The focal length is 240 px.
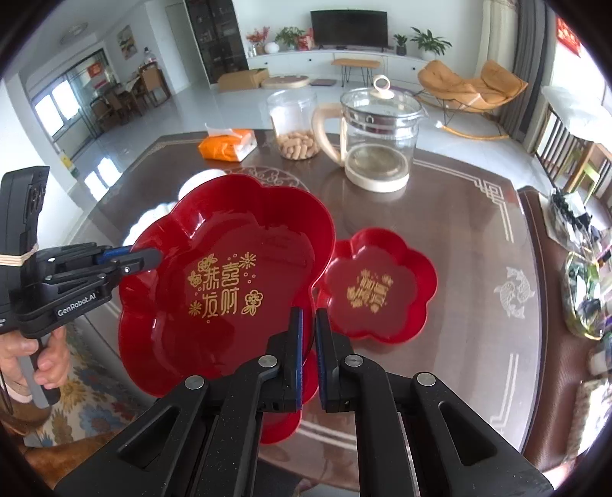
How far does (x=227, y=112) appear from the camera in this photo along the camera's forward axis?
2.108 m

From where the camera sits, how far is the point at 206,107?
2379 mm

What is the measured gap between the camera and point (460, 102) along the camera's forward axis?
44.63 inches

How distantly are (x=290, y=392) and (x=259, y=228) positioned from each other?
147 mm

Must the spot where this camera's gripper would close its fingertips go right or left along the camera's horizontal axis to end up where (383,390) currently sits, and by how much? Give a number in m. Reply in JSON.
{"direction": "right", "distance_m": 0.023}

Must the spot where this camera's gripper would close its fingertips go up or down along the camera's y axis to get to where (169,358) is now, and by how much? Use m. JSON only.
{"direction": "down", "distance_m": 0.047}

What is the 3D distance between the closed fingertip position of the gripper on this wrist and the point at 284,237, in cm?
7.5

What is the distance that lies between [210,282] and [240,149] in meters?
0.475

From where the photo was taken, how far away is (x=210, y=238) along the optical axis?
0.201 meters

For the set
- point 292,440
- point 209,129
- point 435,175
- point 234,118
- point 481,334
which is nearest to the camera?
point 292,440

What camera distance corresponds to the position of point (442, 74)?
1.268 meters

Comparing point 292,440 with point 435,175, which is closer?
point 292,440

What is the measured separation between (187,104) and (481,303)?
3.824 m

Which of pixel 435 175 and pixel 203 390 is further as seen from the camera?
pixel 435 175

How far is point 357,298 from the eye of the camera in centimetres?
33.2

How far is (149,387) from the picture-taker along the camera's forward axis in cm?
12.5

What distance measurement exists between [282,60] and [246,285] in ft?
10.278

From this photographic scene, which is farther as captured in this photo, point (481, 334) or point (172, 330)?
point (481, 334)

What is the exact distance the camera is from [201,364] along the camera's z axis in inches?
5.71

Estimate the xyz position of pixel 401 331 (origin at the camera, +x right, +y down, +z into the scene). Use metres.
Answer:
(0.134, 0.108, 0.291)

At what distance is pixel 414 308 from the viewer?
0.994ft

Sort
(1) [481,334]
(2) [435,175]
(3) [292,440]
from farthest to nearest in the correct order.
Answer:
1. (2) [435,175]
2. (1) [481,334]
3. (3) [292,440]

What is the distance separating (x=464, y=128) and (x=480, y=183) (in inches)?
64.32

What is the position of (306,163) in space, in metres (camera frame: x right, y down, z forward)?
(0.009, -0.211, 0.528)

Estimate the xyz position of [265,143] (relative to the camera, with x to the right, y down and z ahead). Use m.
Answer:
(-0.104, -0.305, 0.604)

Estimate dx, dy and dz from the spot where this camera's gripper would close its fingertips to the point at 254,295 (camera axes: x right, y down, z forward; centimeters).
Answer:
(-3.5, -0.6, 3.6)

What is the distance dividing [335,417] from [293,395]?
25.6 centimetres
